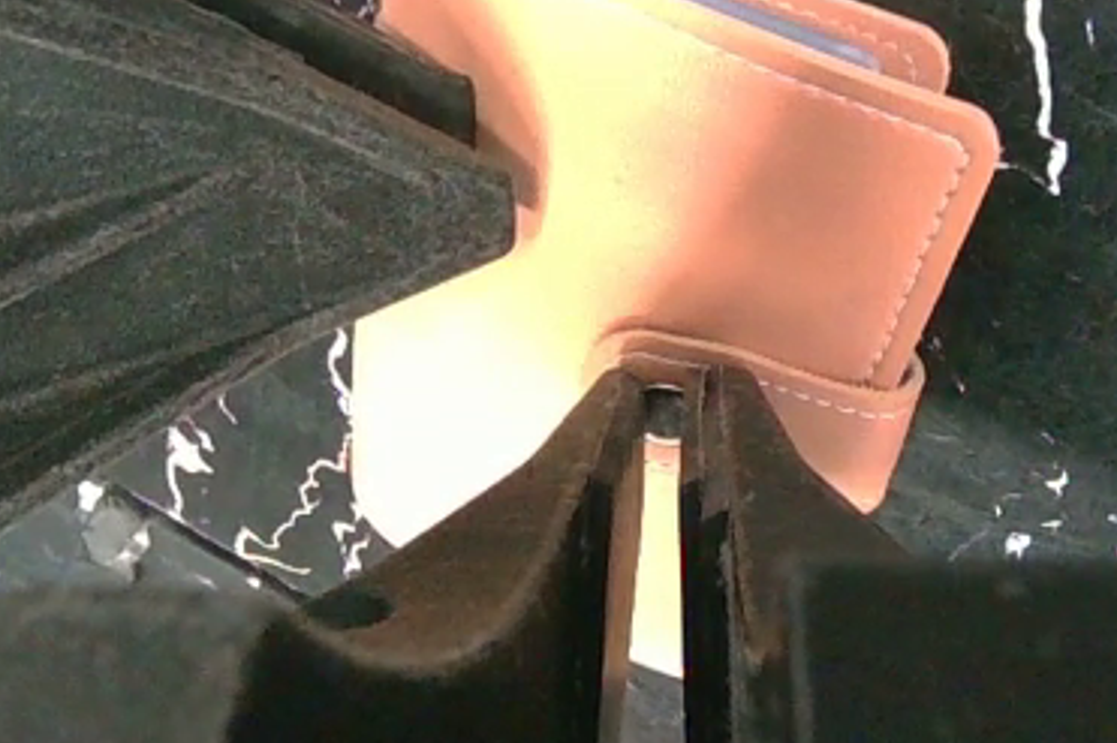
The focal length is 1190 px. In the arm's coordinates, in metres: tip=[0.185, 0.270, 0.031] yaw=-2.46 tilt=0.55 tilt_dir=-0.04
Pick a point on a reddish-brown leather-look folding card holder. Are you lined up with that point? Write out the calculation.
Reddish-brown leather-look folding card holder: at (751, 175)
Going straight down, the gripper lands at: (670, 382)
Offset right in the picture ≈ 0.010 m
Offset up in the picture ≈ 0.029 m
Picture right, in the arm's axes = (cos(yaw), sin(yaw)) = (cos(-2.46), sin(-2.46)) = (-0.777, -0.630)
Picture up, in the arm's axes = (-sin(yaw), cos(yaw)) = (0.630, -0.777)
Move = offset right × picture right + offset up × picture up = 0.010 × (-0.777, -0.630) + 0.029 × (0.630, -0.777) = (0.011, -0.029) m
Target = tip + move = (0.185, 0.270) + (0.011, -0.029) = (0.196, 0.241) m
Length of the move = √(0.011² + (-0.029)²) = 0.031 m
Lined up (within 0.02 m)? 0.031 ≥ 0.02, so no
